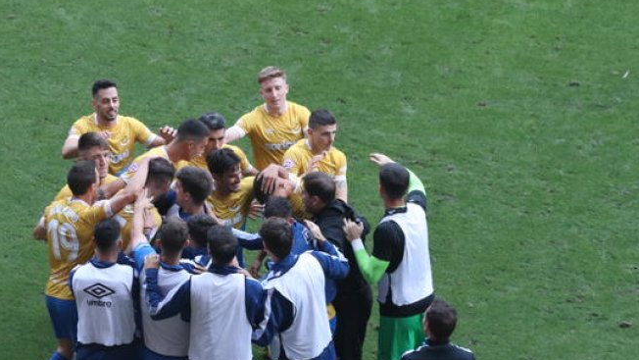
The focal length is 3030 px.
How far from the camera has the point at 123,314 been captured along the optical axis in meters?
17.4

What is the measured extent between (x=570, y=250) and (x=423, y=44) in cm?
459

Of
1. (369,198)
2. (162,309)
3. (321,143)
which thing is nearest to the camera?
(162,309)

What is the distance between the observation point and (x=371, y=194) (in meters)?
23.7

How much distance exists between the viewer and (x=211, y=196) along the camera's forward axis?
19.5 metres

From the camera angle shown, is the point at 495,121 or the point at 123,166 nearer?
the point at 123,166

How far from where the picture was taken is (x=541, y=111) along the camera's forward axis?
83.4 ft

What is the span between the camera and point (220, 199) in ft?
63.9

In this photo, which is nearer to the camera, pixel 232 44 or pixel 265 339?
pixel 265 339

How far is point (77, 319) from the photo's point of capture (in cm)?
1812

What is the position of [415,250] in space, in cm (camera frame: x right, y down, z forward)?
(59, 43, 1863)

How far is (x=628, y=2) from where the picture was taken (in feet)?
90.3

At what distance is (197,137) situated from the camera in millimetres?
19144

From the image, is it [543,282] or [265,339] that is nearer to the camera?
[265,339]

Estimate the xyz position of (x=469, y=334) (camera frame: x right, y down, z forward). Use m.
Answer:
(1.04, 1.07, 21.03)

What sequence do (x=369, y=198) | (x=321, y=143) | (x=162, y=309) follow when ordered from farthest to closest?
(x=369, y=198), (x=321, y=143), (x=162, y=309)

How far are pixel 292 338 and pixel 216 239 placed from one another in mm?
1041

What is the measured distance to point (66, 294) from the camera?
18575 mm

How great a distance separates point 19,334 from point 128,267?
3.89 meters

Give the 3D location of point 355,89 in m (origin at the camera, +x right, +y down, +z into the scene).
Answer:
(0.30, -0.77, 25.78)

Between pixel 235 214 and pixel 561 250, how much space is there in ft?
12.2

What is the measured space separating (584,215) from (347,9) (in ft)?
16.1

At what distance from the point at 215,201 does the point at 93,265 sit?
7.39 ft
